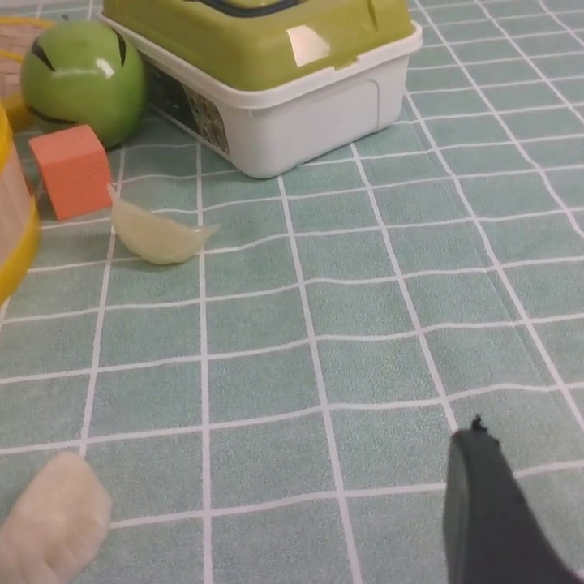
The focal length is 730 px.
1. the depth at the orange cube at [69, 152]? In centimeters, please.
39.1
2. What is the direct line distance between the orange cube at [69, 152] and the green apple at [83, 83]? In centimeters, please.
4.8
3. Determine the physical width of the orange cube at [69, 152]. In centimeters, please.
3.6
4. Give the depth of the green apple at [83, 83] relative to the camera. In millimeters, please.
413
